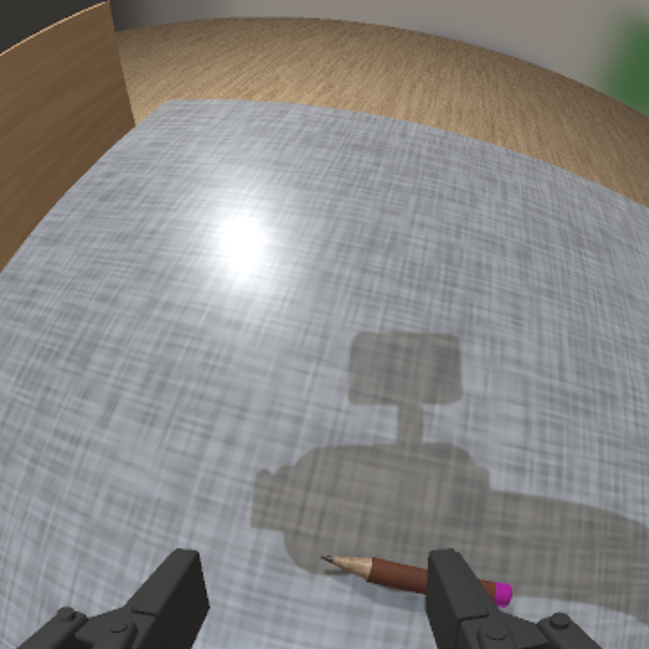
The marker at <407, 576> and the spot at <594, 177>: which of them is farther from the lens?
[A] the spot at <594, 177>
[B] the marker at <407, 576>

[A]

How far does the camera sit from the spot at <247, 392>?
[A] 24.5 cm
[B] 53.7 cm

[A]

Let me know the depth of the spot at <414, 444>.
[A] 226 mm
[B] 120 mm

[A]

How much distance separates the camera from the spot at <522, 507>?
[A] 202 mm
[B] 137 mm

[A]

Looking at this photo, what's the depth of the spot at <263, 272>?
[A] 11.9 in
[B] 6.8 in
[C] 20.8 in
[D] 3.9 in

[A]

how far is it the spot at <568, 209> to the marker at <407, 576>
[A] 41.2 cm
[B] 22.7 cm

[A]

